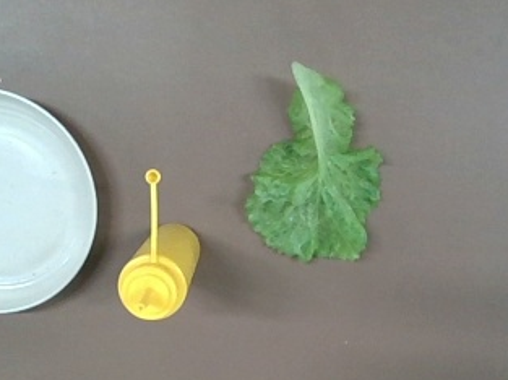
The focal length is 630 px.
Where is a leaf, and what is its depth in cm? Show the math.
Position in the image: (312, 198)
Opposite edges: (293, 255), (347, 104)
Size in pixels = √((347 - 293)² + (255 - 104)²) = 160 px
Physical size ≈ 13.9 cm
Distance = focal length · physical size / size in pixels = 630 · 13.9 / 160 = 54.7 cm
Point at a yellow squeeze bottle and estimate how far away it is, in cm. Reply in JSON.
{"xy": [153, 283], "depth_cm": 42.5}
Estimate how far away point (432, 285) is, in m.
0.575
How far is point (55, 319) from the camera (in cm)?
59.1
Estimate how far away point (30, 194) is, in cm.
56.4
